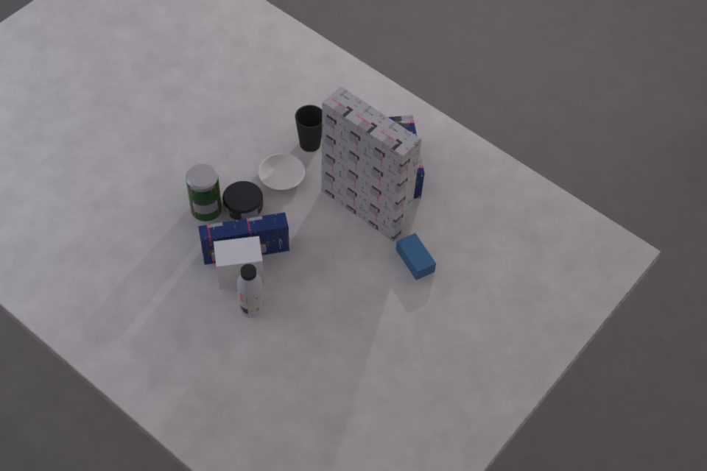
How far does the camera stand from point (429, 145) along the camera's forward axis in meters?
2.36

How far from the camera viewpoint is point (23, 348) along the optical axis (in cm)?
289.8

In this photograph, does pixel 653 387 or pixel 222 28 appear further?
pixel 653 387

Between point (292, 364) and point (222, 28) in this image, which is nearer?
point (292, 364)

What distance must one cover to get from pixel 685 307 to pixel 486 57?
3.605 ft

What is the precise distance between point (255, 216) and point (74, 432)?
3.079 ft

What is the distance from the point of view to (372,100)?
7.961 feet

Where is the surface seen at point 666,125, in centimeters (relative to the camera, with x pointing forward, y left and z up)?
(343.0, -102.3, 35.9)

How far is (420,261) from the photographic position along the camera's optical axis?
214.2 centimetres

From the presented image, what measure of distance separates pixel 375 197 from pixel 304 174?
0.701ft

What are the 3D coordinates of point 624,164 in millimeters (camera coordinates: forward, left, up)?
(3332, -861, 225)

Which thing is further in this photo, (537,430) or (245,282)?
(537,430)

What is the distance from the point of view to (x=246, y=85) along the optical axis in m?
2.44

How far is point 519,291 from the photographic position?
2.15 meters

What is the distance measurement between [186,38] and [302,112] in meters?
0.42

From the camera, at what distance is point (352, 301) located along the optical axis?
212.3 centimetres

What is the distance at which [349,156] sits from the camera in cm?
210.0
